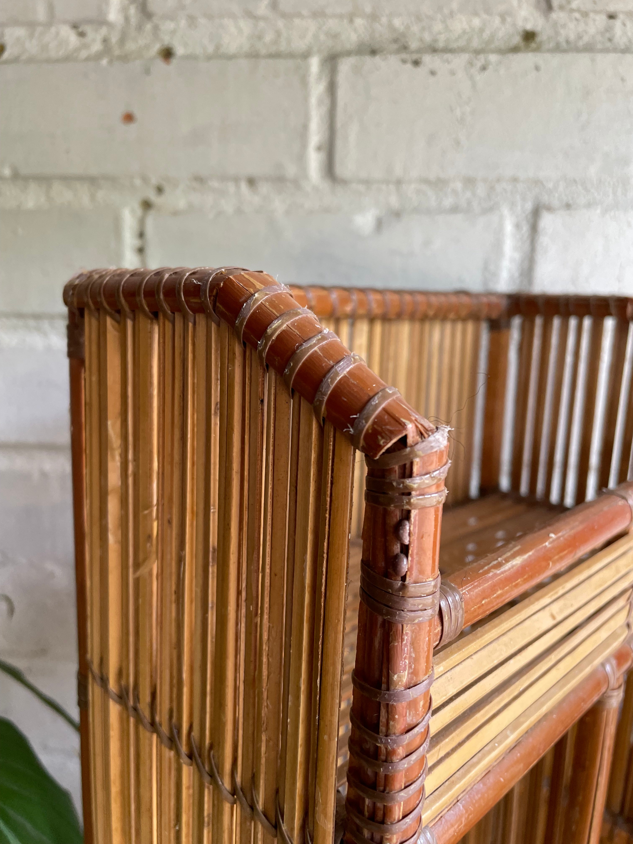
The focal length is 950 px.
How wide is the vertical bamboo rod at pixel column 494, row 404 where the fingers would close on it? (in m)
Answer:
0.011m
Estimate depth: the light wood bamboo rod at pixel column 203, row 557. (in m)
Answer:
0.306m
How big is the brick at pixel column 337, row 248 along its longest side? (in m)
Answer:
0.214m
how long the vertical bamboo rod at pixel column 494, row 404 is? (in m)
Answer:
0.099m
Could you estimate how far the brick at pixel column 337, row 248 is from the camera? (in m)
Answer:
0.578m
